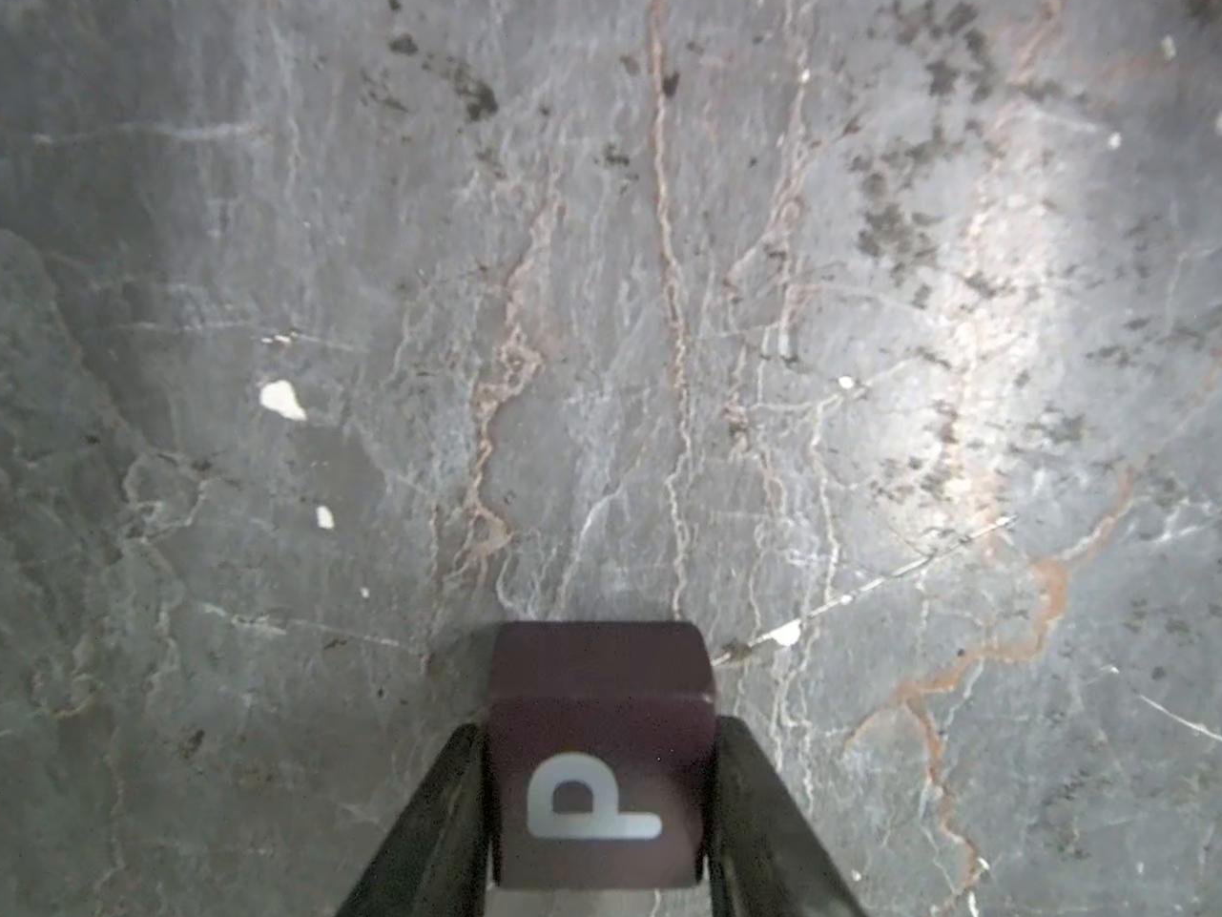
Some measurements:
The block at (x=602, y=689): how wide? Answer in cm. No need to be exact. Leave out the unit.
3

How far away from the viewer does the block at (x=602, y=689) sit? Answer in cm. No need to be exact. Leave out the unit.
8

